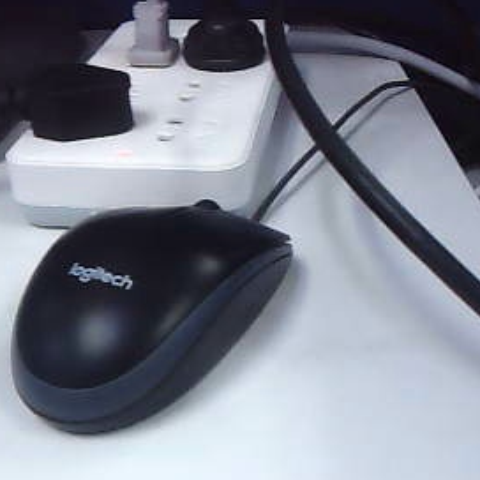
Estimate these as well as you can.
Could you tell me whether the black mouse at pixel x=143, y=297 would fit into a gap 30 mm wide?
no
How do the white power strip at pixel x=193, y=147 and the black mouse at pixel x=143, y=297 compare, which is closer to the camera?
the black mouse
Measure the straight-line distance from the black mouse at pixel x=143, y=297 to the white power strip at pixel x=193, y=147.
102 mm
